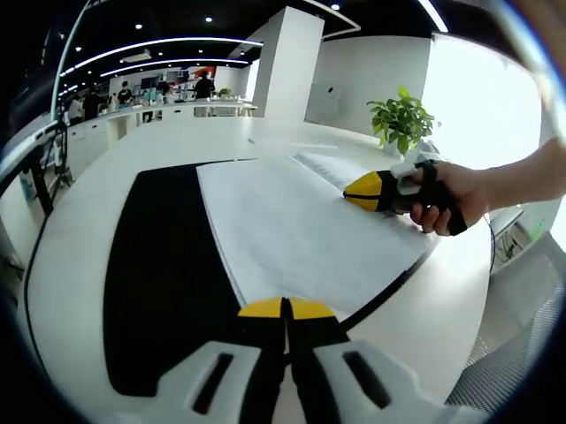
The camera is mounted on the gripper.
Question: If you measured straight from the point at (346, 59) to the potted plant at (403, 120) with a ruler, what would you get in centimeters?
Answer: Looks like 303.9 cm.

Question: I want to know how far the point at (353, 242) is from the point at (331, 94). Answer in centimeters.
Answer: I get 348.4 cm.

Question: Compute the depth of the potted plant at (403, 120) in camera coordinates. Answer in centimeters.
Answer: It's roughly 64.8 cm from the lens.

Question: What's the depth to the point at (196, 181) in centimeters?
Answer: 24.6 cm from the camera.

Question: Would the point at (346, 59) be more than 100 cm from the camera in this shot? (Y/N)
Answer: Y

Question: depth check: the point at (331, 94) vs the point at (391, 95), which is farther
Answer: It would be the point at (331, 94).

